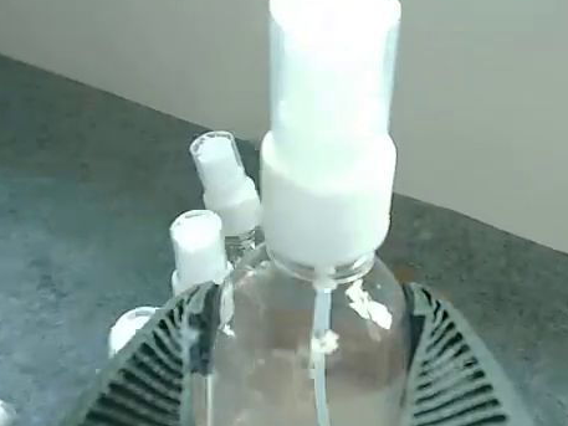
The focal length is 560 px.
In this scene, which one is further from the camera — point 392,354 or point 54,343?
point 54,343

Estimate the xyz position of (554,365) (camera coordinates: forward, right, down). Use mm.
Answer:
(326, 160, 91)

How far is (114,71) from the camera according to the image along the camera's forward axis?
19.82 inches

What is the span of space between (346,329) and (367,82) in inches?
1.81

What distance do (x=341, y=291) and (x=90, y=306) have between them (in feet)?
0.90

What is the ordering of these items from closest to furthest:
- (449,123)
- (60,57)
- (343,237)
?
(343,237) < (449,123) < (60,57)

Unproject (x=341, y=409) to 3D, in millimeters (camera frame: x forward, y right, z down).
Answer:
(107, 11, 37)

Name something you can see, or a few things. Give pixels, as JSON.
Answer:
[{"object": "clear bottle", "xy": [315, 390]}]

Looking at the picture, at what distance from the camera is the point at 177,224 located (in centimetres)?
19.5

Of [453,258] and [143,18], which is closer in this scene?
[453,258]

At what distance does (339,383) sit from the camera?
0.10m

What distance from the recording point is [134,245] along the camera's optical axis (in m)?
0.38

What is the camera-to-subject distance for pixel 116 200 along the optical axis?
0.41 metres

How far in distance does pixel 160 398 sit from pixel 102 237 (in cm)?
30.9

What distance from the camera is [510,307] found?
35.6cm

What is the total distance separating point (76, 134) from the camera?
46.8 cm

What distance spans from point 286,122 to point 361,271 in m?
0.03

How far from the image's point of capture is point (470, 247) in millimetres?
395
